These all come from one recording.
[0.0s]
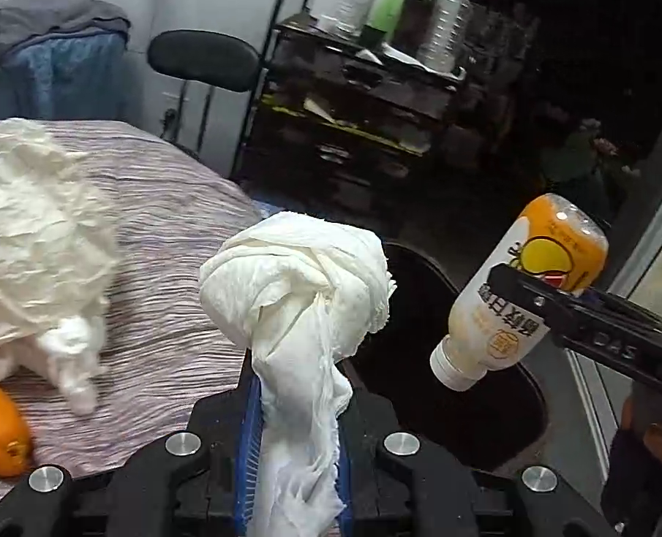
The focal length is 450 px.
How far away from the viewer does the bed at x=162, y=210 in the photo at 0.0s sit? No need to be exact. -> 13 inches
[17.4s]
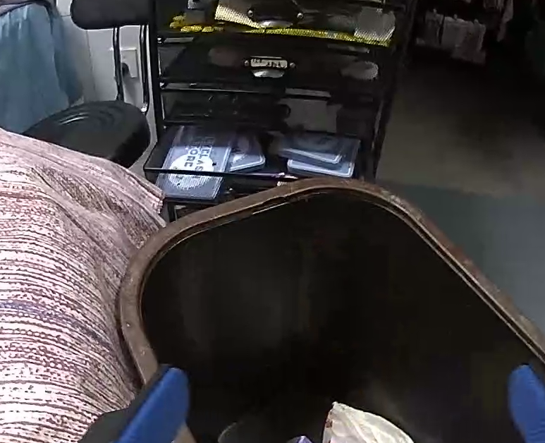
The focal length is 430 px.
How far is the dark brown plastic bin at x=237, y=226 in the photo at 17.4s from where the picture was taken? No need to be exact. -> 12 inches
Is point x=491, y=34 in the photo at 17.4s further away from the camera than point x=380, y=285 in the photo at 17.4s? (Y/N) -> Y
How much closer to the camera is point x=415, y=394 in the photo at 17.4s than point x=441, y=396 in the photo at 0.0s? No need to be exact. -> 7 inches
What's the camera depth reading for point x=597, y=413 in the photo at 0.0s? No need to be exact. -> 52 inches
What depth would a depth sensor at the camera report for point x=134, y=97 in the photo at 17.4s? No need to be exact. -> 41 inches
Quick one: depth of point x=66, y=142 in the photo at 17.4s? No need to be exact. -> 30 inches
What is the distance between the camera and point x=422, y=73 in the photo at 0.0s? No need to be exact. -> 27 inches
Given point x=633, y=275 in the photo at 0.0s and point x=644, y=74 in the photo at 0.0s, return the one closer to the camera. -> Point x=633, y=275 in the photo at 0.0s
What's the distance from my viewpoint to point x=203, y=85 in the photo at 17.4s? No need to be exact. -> 24 inches
